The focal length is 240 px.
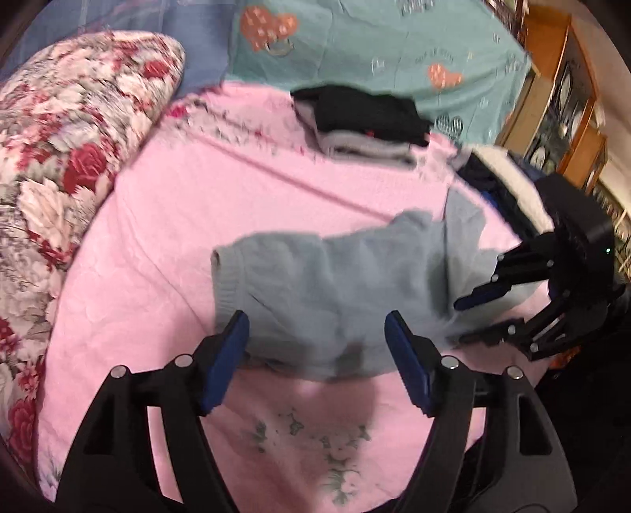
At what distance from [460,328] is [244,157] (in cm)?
36.2

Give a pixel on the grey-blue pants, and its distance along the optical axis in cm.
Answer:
(327, 292), 20.0 cm

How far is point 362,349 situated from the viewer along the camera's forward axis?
0.177 meters

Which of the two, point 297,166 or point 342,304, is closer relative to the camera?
point 342,304

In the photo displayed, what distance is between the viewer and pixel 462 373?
0.209 ft

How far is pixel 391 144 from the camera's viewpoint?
1.409ft

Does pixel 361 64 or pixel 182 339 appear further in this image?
pixel 361 64

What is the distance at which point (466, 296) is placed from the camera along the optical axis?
7.20 inches

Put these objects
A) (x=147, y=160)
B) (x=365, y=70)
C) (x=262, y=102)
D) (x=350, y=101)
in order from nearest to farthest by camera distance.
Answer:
(x=147, y=160)
(x=350, y=101)
(x=262, y=102)
(x=365, y=70)

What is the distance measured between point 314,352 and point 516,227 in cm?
67.7

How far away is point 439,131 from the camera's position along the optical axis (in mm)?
772

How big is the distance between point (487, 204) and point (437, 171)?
0.611ft

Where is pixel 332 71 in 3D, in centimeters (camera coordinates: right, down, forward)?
(4.8, -51.2, 55.5)

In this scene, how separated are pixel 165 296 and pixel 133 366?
6.8cm

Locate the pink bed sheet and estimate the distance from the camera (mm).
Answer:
[158,236], 214 mm

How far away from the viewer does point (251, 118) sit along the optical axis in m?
0.436

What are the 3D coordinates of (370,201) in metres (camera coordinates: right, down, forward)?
(0.084, -0.075, 0.359)

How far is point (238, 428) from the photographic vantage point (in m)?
0.118

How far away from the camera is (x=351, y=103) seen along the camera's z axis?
38.8 cm
